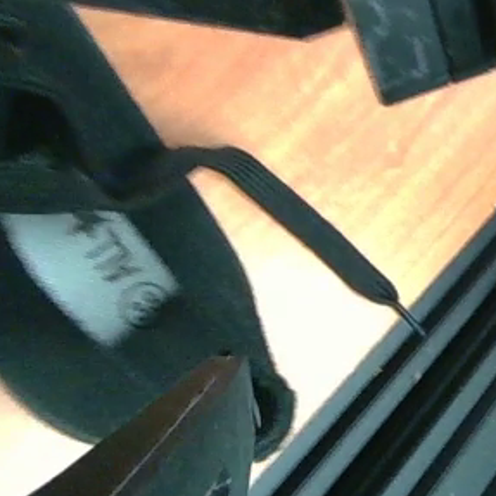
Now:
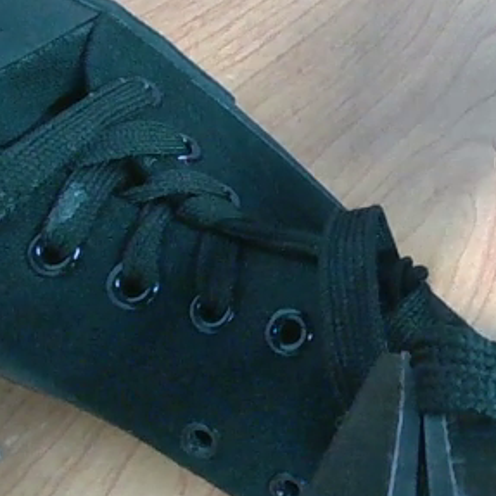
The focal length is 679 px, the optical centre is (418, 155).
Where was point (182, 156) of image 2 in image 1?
out of view
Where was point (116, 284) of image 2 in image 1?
out of view
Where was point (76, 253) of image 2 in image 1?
out of view
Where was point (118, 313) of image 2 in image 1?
out of view
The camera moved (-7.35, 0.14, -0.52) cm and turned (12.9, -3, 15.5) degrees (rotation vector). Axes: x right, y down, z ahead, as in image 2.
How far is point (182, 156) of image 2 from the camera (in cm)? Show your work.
In image 1: out of view, so can't triangulate
Depth by eye ≈ 15.9 cm
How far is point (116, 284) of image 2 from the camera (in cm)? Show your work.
In image 1: out of view, so can't triangulate
Depth by eye ≈ 13.5 cm
